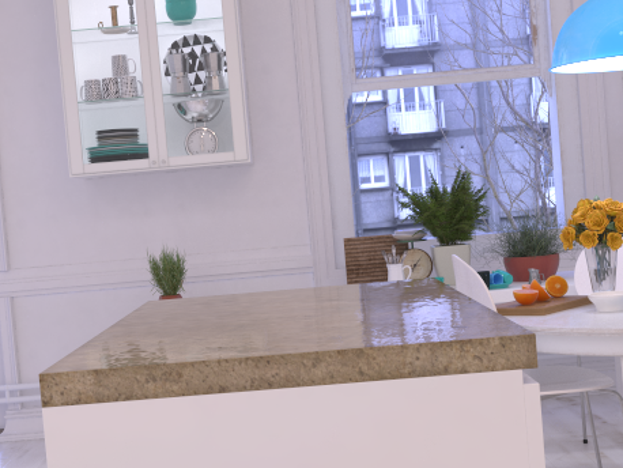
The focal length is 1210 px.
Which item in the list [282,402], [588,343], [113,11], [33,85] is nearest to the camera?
[282,402]

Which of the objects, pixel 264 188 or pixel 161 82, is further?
pixel 264 188

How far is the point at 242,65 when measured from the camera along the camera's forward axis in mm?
5470

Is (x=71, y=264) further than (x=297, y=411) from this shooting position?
Yes

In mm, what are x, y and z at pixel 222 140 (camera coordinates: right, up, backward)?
(-402, 419, -5430)

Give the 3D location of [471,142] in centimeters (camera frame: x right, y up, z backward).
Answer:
(121, 69, -918)

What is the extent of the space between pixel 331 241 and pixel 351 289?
3.25 metres

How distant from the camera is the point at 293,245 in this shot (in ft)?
19.2

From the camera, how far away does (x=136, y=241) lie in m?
5.83

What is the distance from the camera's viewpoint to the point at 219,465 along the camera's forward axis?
158 centimetres

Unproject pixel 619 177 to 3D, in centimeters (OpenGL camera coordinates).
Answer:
(148, 27, -585)

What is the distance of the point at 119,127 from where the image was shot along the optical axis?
17.8 feet

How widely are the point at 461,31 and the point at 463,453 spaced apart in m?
4.61

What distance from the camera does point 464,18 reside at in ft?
19.6

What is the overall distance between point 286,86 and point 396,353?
4338 millimetres

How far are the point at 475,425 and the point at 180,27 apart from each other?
4.09 meters

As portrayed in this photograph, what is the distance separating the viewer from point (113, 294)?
5.84 meters

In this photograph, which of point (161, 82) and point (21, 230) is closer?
point (161, 82)

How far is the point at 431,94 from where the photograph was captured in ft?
30.1

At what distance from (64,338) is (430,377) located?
4.49 m

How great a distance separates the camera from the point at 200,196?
5.83 meters

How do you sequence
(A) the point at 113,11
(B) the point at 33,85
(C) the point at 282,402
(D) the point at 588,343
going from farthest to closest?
(B) the point at 33,85, (A) the point at 113,11, (D) the point at 588,343, (C) the point at 282,402

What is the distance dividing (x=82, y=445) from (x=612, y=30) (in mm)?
2770
